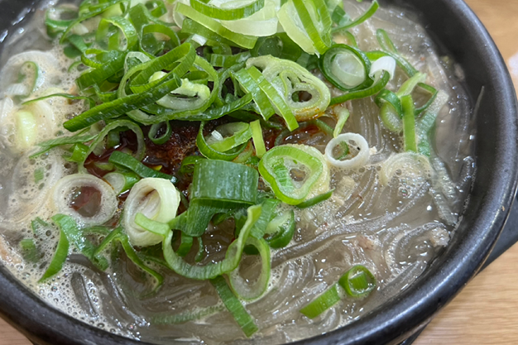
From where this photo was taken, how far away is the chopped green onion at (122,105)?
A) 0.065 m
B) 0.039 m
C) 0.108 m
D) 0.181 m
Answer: D
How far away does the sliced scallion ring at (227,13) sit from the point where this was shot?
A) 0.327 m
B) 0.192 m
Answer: B
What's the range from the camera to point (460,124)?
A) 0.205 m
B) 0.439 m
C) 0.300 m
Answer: A
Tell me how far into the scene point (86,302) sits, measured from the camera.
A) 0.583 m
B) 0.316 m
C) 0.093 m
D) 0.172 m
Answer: D
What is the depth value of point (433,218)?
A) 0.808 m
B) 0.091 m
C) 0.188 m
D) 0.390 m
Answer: C
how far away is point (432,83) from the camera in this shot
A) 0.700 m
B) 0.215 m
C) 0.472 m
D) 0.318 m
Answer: B
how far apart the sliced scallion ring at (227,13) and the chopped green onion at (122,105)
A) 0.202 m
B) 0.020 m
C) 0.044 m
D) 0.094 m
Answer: C
